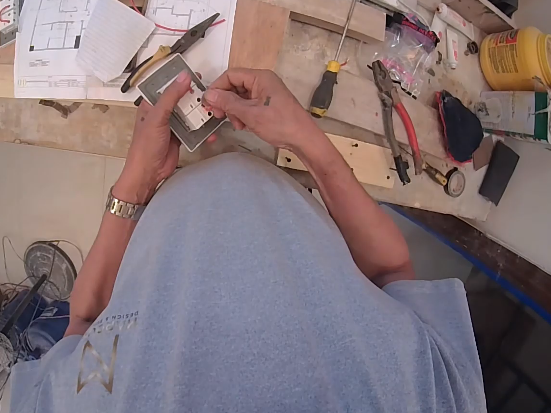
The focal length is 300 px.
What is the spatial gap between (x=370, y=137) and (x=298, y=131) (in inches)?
12.34

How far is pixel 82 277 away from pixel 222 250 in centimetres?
23.9

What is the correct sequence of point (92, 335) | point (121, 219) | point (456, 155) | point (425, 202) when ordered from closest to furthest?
point (92, 335) < point (121, 219) < point (456, 155) < point (425, 202)

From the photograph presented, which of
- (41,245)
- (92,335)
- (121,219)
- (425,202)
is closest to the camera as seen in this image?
(92,335)

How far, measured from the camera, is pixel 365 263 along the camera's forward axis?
406 millimetres

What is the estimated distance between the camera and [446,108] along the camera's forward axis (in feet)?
1.727

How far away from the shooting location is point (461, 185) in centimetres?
64.7

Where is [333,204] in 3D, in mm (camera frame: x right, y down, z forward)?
(76, -3, 386)

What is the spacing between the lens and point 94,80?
40.3cm

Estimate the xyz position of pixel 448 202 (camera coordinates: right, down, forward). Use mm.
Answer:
(451, -5, 674)

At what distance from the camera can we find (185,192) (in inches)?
13.03

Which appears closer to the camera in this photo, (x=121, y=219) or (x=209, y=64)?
(x=121, y=219)

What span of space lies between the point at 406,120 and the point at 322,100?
0.184 m

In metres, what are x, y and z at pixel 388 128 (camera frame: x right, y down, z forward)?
(0.215, -0.140, 0.512)

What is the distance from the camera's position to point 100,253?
34.1cm

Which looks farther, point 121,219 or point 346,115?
point 346,115

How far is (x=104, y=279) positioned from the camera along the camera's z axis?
0.342 metres

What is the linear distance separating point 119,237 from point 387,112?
0.489 metres

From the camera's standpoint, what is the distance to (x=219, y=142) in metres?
0.537

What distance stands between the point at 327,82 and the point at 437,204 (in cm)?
42.5

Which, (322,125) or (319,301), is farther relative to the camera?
(322,125)

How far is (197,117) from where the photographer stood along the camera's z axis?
36.4cm

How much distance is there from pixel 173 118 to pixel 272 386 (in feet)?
1.091
